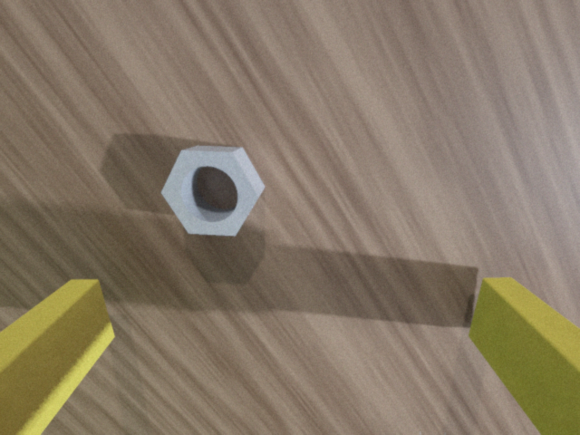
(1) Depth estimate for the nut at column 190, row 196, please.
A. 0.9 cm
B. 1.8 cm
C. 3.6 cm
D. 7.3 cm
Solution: D
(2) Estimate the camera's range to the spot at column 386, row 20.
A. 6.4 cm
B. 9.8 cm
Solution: A
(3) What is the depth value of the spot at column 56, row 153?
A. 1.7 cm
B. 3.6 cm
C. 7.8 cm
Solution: C
